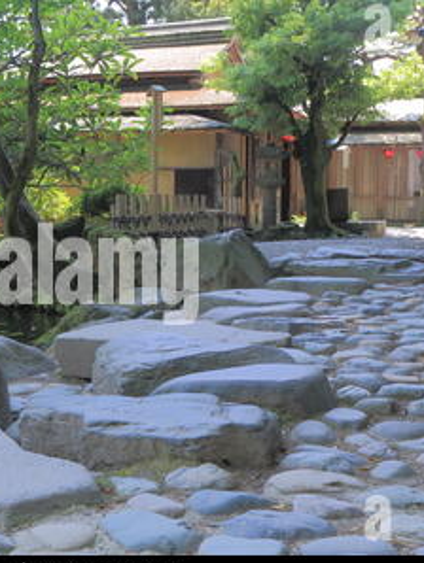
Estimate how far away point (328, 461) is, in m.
3.644
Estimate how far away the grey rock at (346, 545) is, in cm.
269.1
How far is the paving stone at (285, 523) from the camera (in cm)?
287.3
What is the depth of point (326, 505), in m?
3.063
